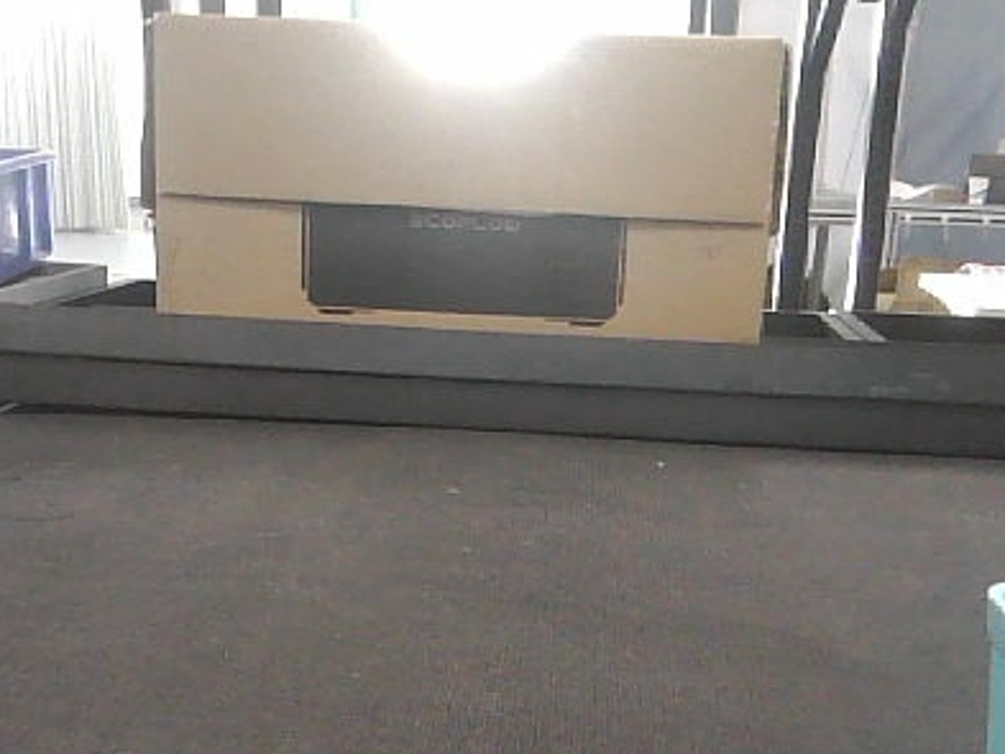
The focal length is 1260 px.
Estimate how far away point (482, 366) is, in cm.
93.5
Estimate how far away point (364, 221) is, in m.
0.944
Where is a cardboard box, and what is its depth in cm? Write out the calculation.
Location: (586, 195)
Endpoints: (156, 166), (769, 191)
Apparent size = sqrt((769 - 156)**2 + (191 - 166)**2) = 614 px
Actual size ~ 45.5 cm
Depth = focal length * actual size / apparent size = 1260 * 45.5 / 614 = 93.4 cm
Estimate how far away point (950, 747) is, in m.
0.504
